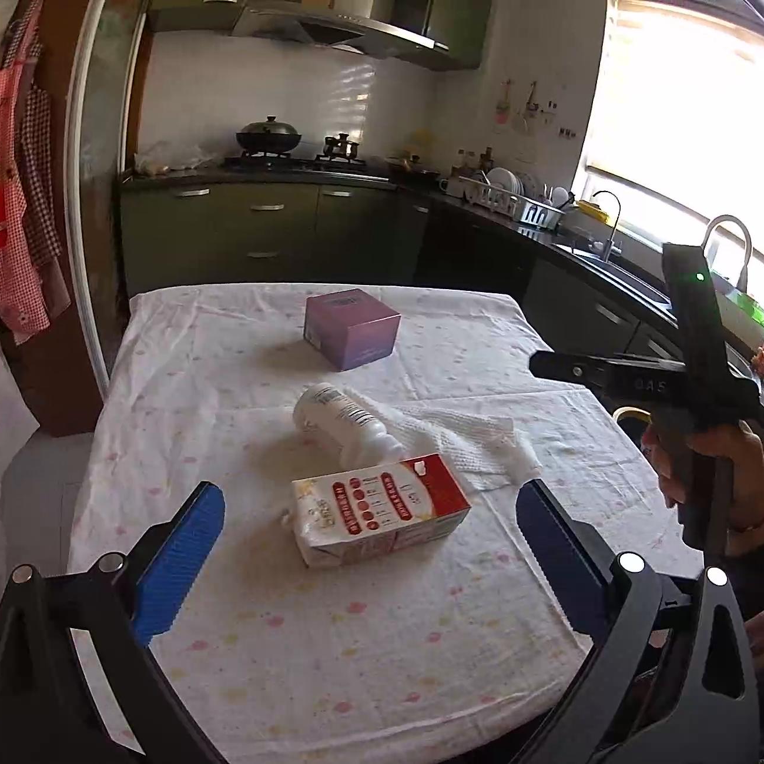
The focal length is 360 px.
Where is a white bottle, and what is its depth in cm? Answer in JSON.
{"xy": [343, 424], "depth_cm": 26.5}
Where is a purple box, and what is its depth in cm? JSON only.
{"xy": [352, 329], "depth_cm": 36.3}
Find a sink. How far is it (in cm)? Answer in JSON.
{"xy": [622, 265], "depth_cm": 114.8}
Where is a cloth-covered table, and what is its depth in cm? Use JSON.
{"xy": [346, 659], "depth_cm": 16.8}
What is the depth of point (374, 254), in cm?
174.0
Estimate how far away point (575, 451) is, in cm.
34.8
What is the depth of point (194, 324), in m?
0.401
